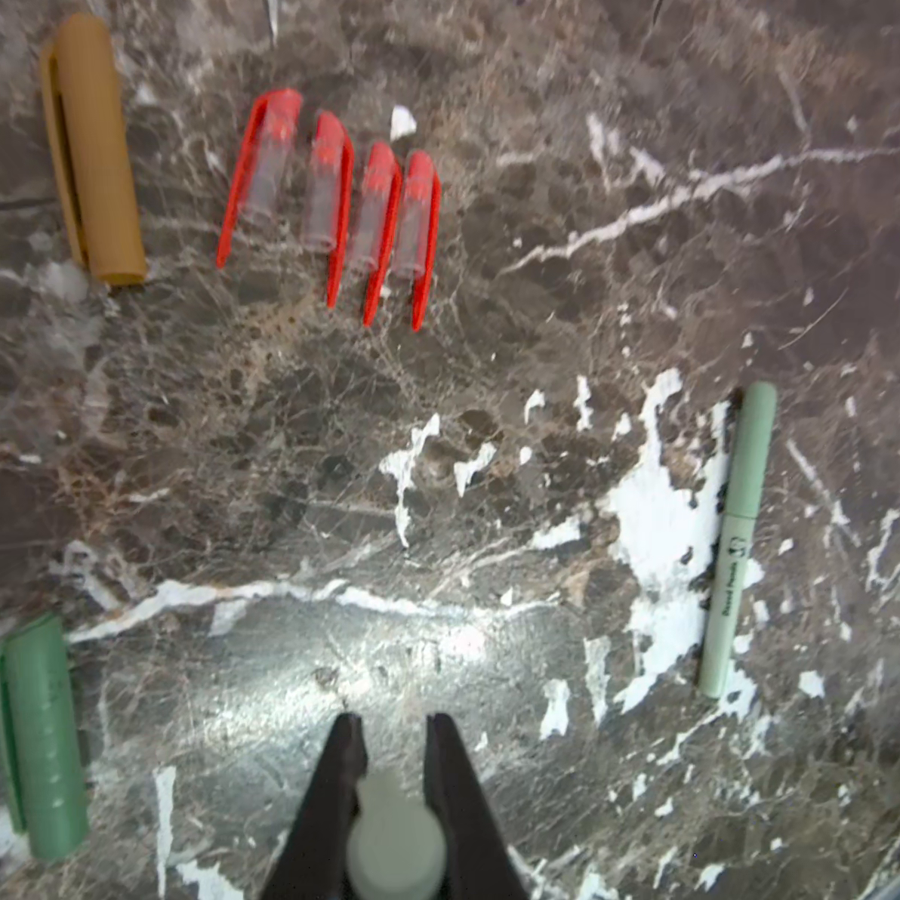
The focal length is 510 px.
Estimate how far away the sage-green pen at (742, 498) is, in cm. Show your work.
Physical size: about 13.9 cm
Endpoints: (709, 697), (762, 382)
Size in the image = sqrt((762 - 709)^2 + (697 - 382)^2) = 319 px
Depth = focal length * physical size / size in the image = 510 * 13.9 / 319 = 22.2 cm
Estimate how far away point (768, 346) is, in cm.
24.9
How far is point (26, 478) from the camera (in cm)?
13.2
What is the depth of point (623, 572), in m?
0.22
